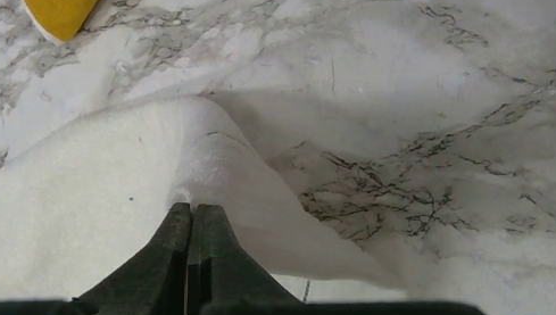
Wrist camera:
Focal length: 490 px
Query: From where the camera stands, is point (89, 44) or point (536, 193) closer? Reply in plain English.
Result: Point (536, 193), I think.
Query: Distance of point (98, 31) from the lens (centimetres)? Reply in plain English.
Result: Estimated at 37 cm.
Query: distance from point (89, 44) to point (339, 141) (centimetres)? Reply in plain English.
Result: roughly 22 cm
